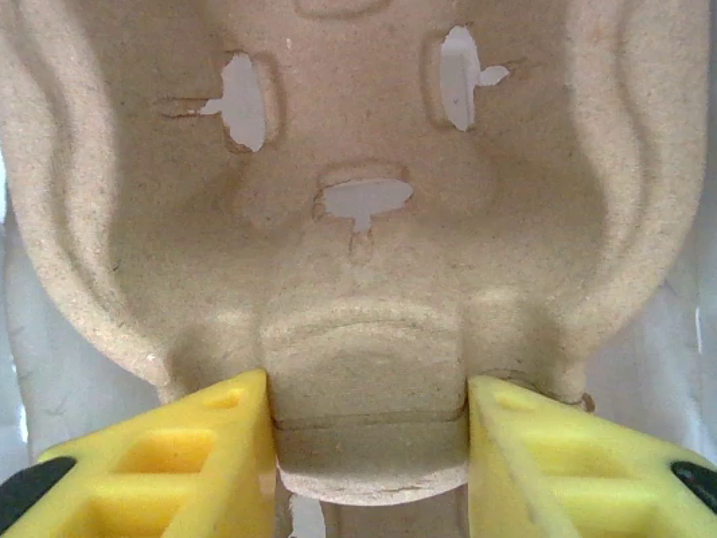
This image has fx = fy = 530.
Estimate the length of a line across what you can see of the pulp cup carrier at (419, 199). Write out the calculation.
Actual size ≈ 10.5 cm
Edges: (14, 199), (697, 199)
Size in pixels = 697 − 14 = 683 px
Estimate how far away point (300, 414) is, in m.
0.087
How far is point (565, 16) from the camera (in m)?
0.082
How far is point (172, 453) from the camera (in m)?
0.073
